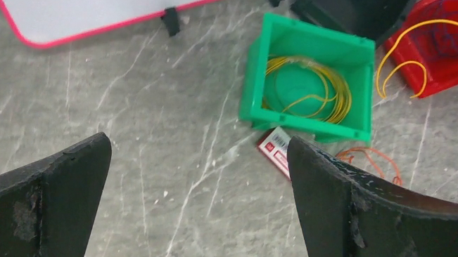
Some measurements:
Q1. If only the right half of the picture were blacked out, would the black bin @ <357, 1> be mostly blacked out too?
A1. yes

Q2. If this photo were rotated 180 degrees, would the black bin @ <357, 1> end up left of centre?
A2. yes

